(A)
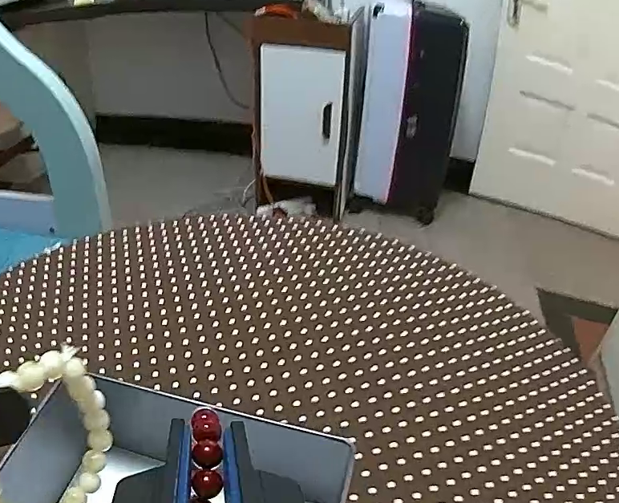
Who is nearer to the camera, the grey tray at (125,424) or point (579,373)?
The grey tray at (125,424).

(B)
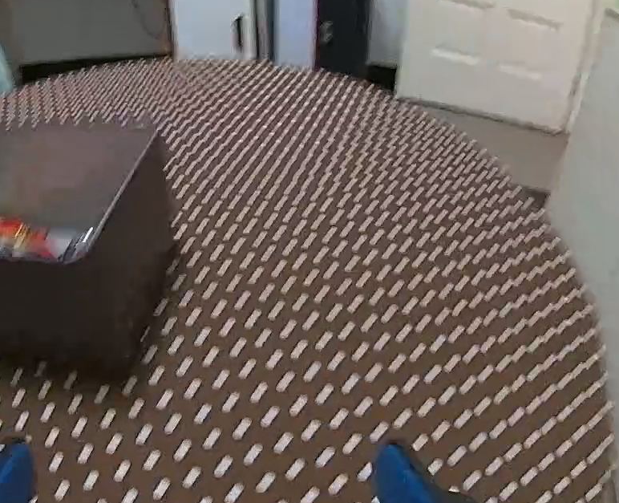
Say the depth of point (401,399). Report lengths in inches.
7.6 inches.

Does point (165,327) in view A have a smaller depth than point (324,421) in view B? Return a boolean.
False

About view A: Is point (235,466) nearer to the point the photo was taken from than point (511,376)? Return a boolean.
True

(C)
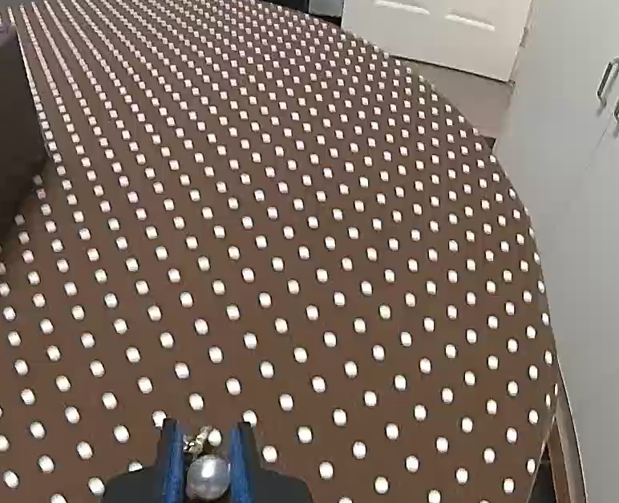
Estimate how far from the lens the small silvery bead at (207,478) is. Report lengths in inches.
4.5 inches.

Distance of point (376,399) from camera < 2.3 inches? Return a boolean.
False

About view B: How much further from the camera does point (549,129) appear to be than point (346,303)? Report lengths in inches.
75.3 inches.

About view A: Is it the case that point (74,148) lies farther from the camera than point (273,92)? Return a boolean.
False

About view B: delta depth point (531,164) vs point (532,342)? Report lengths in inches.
65.4 inches.

